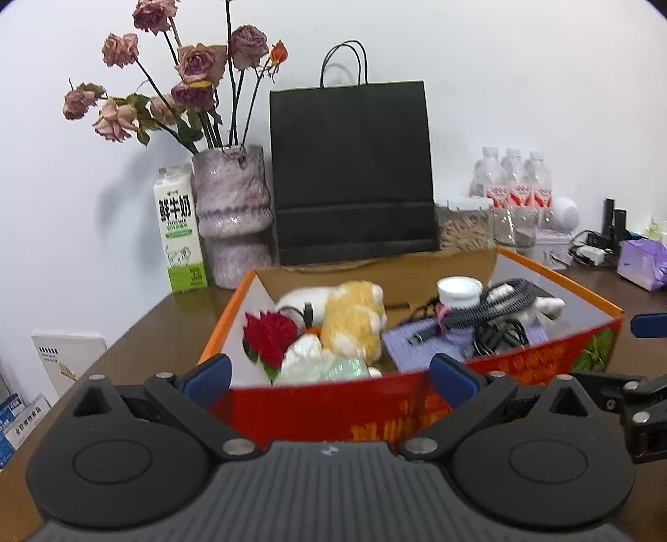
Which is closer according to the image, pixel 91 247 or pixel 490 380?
pixel 490 380

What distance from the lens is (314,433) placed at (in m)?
0.168

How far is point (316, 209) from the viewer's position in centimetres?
48.6

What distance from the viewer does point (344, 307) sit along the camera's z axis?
28.9cm

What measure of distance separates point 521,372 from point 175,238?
54.7 cm

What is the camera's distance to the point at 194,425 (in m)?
0.065

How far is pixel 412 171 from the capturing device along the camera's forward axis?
1.512 ft

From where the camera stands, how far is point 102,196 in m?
0.583

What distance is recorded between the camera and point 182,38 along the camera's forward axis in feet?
1.538

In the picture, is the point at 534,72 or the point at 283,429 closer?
the point at 283,429

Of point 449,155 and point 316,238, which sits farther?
point 449,155

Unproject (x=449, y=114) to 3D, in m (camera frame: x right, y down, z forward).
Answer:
(0.238, -0.329, 0.531)

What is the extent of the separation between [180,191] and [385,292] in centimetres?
39.0

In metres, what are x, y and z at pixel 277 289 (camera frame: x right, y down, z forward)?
(-0.065, 0.013, 0.376)

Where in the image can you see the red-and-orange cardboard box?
[325,402]

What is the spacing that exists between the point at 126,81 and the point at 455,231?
78.3cm

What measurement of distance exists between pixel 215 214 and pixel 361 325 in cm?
33.0

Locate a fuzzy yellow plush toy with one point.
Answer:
(354, 323)

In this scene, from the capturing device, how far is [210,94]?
36.2cm
